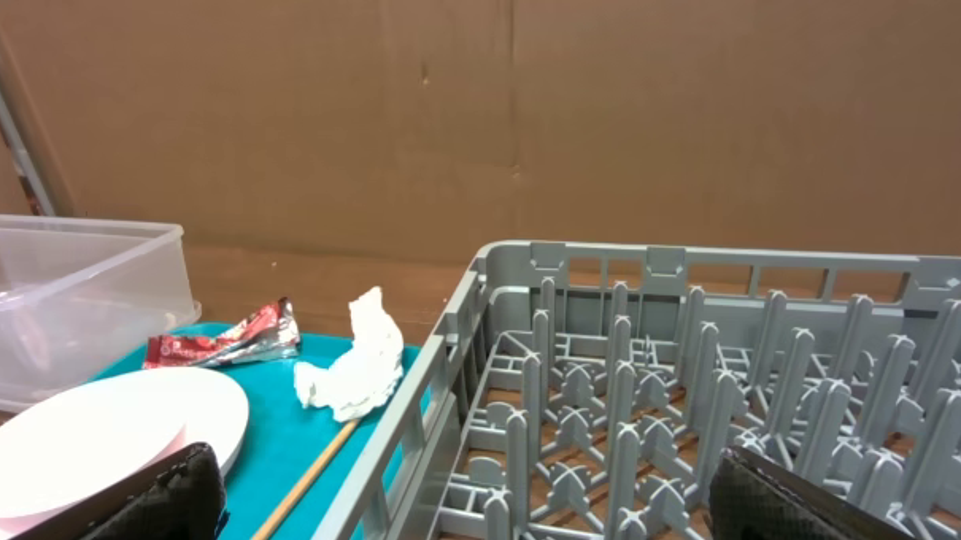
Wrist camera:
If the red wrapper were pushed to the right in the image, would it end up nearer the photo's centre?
Yes.
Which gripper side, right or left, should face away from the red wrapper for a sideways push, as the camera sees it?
Right.
